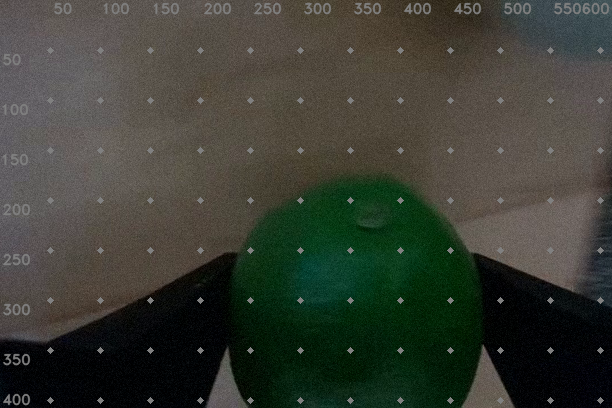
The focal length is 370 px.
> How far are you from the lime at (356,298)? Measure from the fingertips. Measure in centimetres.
That's about 3.5 centimetres.
